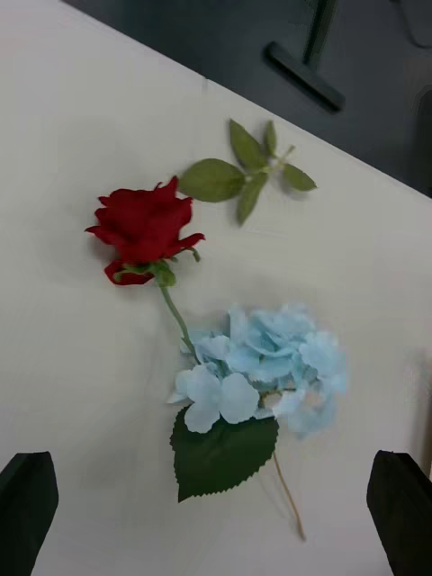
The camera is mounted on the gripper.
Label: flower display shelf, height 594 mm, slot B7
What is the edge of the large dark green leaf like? Its edge is serrated, with small teeth along it.
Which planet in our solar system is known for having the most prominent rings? Saturn
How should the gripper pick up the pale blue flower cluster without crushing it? Grip it gently by its thin stem rather than squeezing the petals.
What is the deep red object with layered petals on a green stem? It is a red rose that looks artificial.
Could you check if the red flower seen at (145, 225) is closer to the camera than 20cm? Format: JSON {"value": false}
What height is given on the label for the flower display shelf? 594 mm
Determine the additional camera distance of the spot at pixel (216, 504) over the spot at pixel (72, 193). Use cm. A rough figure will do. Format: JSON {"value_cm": 7}
